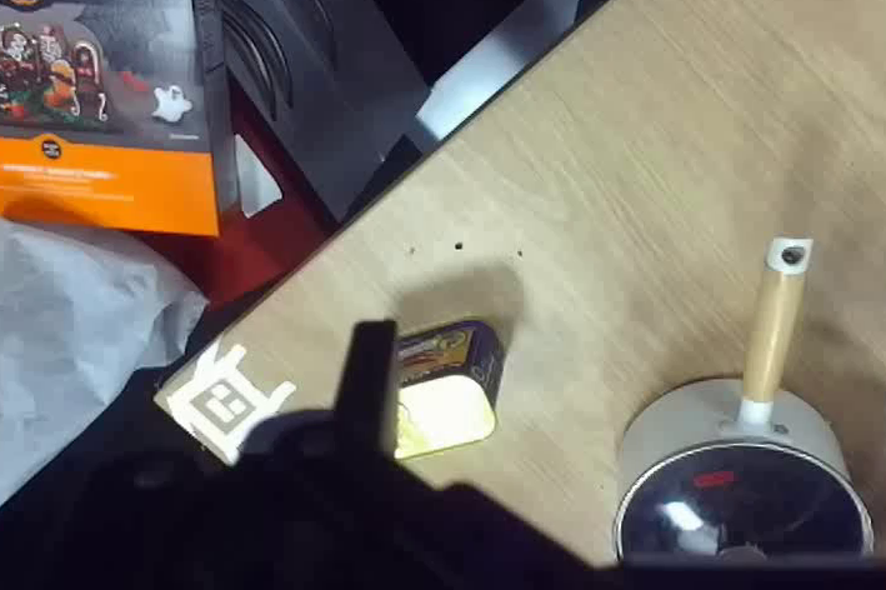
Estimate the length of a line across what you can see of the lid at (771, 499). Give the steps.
Actual span ≈ 15.0 cm
Opposite edges: (625, 499), (859, 499)
Apparent span = 859 - 625 = 234 px
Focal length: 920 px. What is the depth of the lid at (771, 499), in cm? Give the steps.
Distance from the camera = focal length × actual span / apparent span = 920 × 15.0 / 234 = 59.0 cm
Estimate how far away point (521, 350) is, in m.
0.694
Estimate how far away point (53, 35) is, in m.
0.800
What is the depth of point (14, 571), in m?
1.678
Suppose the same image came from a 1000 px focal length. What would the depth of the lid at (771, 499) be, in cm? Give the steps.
Distance from the camera = focal length × actual span / apparent span = 1000 × 15.0 / 234 = 64.1 cm
